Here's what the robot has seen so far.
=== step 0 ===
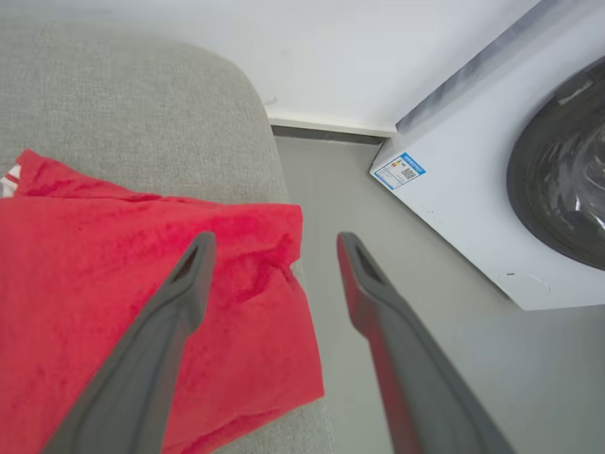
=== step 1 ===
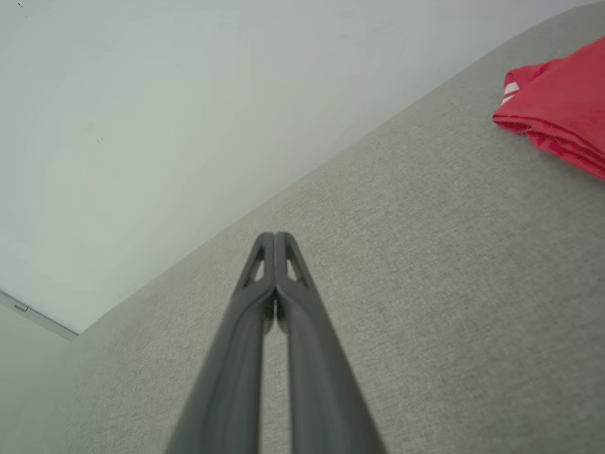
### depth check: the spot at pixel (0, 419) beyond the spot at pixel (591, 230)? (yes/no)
Yes.

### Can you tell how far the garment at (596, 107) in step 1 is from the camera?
Roughly 183 millimetres.

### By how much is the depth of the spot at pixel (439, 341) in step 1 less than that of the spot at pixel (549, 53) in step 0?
351 millimetres.

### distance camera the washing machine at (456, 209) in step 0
Roughly 888 millimetres.

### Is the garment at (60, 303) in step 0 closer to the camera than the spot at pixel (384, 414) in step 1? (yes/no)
Yes.

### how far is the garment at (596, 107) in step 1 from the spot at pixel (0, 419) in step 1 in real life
Roughly 1257 millimetres.

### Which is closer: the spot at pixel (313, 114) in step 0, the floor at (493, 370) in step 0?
The spot at pixel (313, 114) in step 0.

